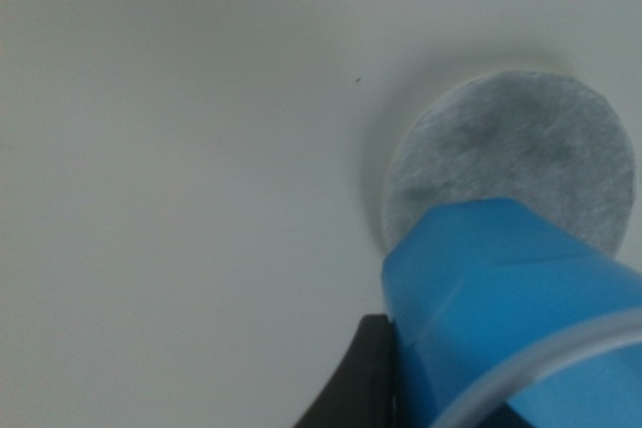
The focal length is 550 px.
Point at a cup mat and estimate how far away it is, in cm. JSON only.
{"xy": [514, 151], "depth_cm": 18.6}
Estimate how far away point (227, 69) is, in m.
0.174
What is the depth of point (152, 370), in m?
0.192
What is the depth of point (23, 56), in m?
0.165
